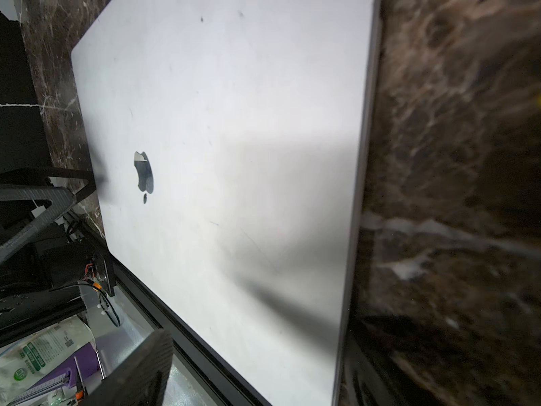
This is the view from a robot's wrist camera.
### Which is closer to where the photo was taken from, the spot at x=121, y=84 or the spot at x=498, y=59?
Between the spot at x=121, y=84 and the spot at x=498, y=59, the one that comes first in depth is the spot at x=498, y=59.

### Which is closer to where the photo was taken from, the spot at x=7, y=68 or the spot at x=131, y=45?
Between the spot at x=7, y=68 and the spot at x=131, y=45, the one that comes first in depth is the spot at x=131, y=45.

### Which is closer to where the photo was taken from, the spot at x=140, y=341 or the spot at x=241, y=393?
Between the spot at x=140, y=341 and the spot at x=241, y=393, the one that comes first in depth is the spot at x=241, y=393.

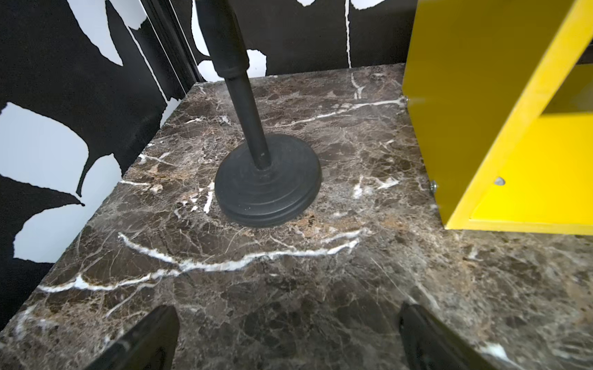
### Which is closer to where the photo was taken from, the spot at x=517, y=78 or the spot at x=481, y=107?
Between the spot at x=517, y=78 and the spot at x=481, y=107, the one that comes first in depth is the spot at x=517, y=78.

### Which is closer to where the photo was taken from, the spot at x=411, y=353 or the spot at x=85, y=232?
Between the spot at x=411, y=353 and the spot at x=85, y=232, the one that comes first in depth is the spot at x=411, y=353.

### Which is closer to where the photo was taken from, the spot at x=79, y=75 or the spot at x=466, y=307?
Between the spot at x=79, y=75 and the spot at x=466, y=307, the one that comes first in depth is the spot at x=466, y=307.

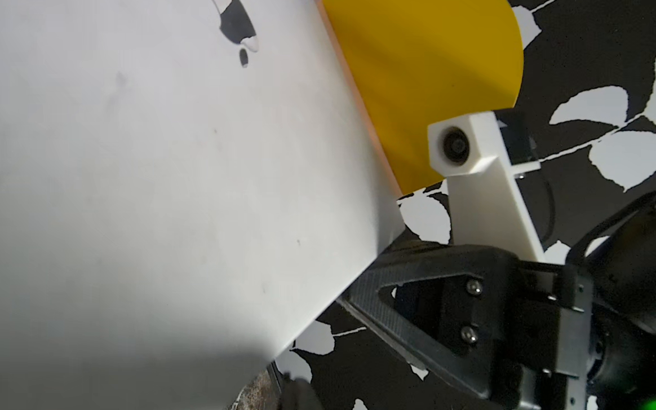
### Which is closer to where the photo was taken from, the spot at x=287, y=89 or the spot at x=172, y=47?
Between the spot at x=287, y=89 and the spot at x=172, y=47, the one that comes first in depth is the spot at x=172, y=47.

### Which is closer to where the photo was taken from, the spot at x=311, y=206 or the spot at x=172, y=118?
Between the spot at x=311, y=206 and the spot at x=172, y=118, the one that comes first in depth is the spot at x=172, y=118.

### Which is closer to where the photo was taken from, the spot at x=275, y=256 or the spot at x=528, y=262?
Between the spot at x=275, y=256 and the spot at x=528, y=262, the one that comes first in depth is the spot at x=275, y=256.

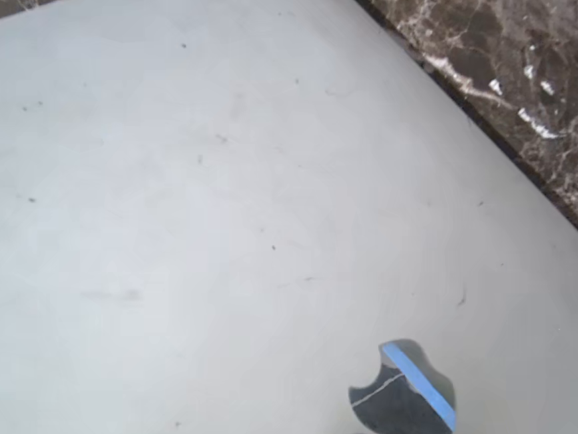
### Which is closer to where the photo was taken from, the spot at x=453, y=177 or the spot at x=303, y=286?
Between the spot at x=453, y=177 and the spot at x=303, y=286, the one that comes first in depth is the spot at x=303, y=286.

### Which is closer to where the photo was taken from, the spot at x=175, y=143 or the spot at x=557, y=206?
Between the spot at x=175, y=143 and the spot at x=557, y=206, the one that comes first in depth is the spot at x=175, y=143.

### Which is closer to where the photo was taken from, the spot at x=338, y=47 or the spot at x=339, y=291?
Between the spot at x=338, y=47 and the spot at x=339, y=291, the one that comes first in depth is the spot at x=339, y=291.

